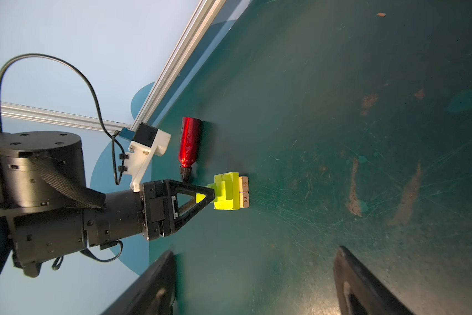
<question>how much left or right till im lined up with the red bottle @ x=190, y=137
(in centimetres) Format: JSON Count right as positive.</question>
<answer>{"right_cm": -14.3}</answer>
<question>How far in the gripper's pointing direction does the red bottle @ x=190, y=137 lie beyond the fingertips? (in centimetres) Format: JSON</question>
<answer>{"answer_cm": 37.1}</answer>
